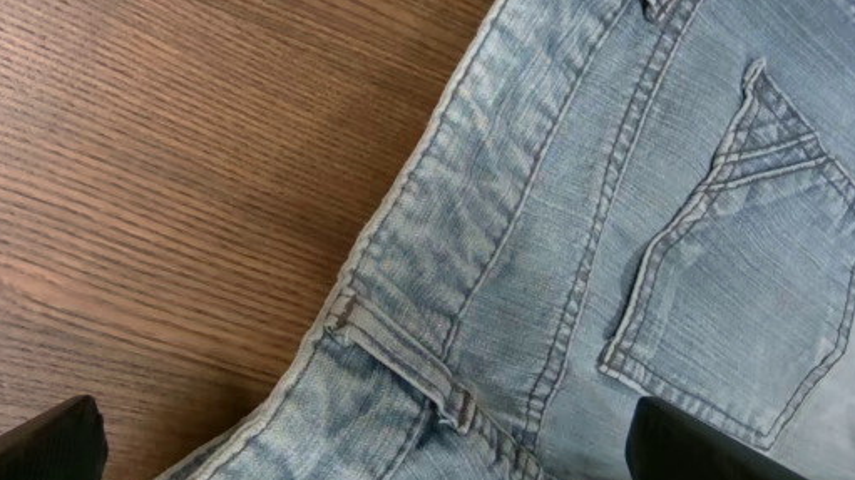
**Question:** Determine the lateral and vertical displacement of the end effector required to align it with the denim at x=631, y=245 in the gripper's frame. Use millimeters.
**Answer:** right by 100 and down by 23

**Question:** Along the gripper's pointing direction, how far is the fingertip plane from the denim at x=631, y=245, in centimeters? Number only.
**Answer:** 11

